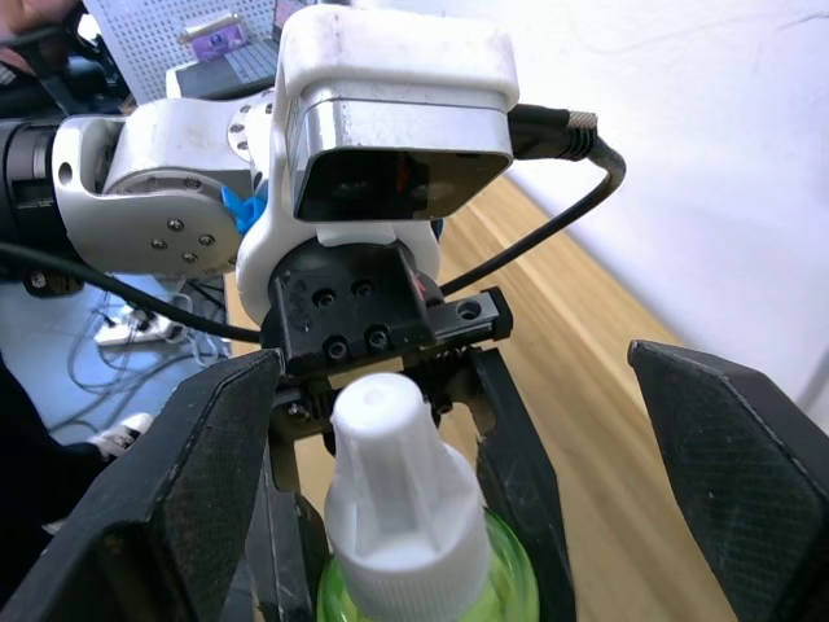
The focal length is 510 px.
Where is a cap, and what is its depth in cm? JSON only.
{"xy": [390, 478], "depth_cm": 8.8}
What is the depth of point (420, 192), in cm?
11.1
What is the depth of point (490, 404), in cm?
13.7
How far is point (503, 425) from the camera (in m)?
0.132
